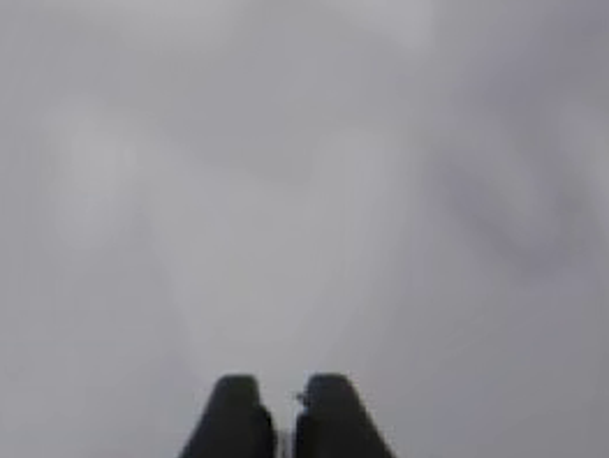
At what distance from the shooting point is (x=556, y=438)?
0.18 meters

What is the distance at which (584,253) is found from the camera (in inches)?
7.08

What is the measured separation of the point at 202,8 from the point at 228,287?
0.05 metres

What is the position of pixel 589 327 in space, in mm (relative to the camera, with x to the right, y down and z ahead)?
(44, 15, 178)

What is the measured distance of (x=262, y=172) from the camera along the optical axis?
7.99 inches

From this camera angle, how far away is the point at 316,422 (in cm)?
10.5

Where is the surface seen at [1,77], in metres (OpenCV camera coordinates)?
(-0.062, -0.031, 0.231)

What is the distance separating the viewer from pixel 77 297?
22.0 cm

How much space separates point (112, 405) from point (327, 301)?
49mm

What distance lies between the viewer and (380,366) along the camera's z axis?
0.632ft

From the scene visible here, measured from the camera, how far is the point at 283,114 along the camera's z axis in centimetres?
20.3

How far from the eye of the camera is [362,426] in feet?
0.34

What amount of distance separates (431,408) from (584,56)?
6.3 centimetres

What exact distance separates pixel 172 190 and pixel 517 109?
65 mm

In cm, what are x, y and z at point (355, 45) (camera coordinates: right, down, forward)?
(0.9, -3.3, 20.2)

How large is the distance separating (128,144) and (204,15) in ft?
0.09

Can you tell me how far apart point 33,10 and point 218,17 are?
43 mm

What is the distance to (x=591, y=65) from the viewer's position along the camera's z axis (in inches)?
7.32
